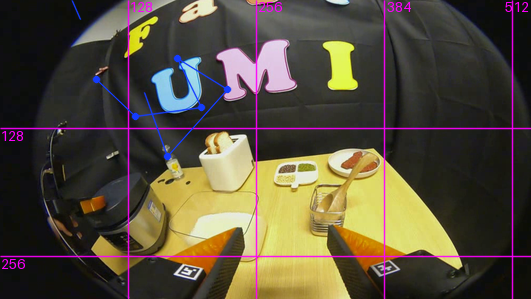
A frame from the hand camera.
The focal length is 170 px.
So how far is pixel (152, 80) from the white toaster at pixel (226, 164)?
781 millimetres
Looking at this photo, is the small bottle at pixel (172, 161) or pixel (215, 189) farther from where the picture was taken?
The small bottle at pixel (172, 161)
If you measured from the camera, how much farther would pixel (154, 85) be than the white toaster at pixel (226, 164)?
220 millimetres
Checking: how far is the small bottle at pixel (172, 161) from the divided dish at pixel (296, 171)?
589 millimetres
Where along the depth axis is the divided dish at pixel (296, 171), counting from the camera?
622 millimetres
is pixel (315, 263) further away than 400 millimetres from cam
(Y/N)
N
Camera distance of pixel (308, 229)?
361 millimetres
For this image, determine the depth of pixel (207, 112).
837 millimetres
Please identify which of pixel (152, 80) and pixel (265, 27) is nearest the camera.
Pixel (265, 27)
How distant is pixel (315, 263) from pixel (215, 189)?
476 millimetres
